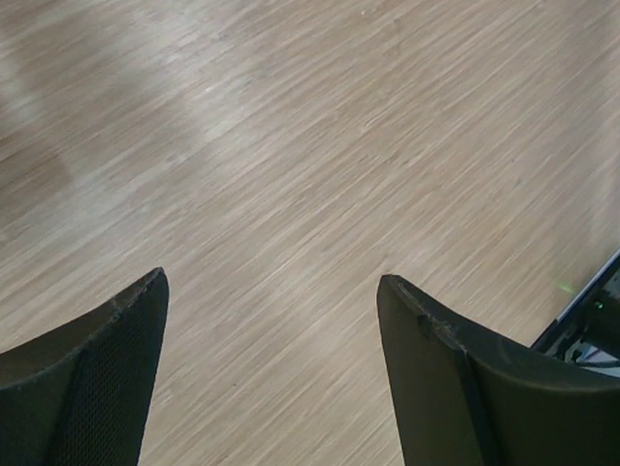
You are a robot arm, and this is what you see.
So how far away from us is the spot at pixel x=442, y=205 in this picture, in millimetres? 327 millimetres
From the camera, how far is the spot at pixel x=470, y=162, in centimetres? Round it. 33 centimetres
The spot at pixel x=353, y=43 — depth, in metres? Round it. 0.23 metres
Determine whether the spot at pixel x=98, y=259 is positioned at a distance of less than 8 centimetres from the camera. no
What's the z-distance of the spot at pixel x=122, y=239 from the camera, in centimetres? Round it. 19 centimetres
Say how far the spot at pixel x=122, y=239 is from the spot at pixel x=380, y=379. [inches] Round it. 9 inches
